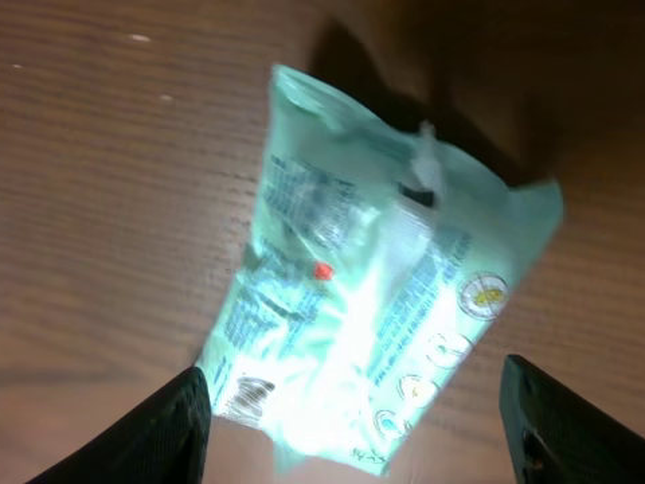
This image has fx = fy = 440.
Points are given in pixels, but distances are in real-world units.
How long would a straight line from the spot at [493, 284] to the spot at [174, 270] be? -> Approximately 4.3 inches.
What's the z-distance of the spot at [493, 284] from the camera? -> About 4.2 inches from the camera.
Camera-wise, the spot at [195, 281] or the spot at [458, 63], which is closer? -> The spot at [458, 63], it seems.
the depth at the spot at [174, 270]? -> The depth is 6.2 inches.
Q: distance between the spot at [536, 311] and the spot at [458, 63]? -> It comes to 3.2 inches.
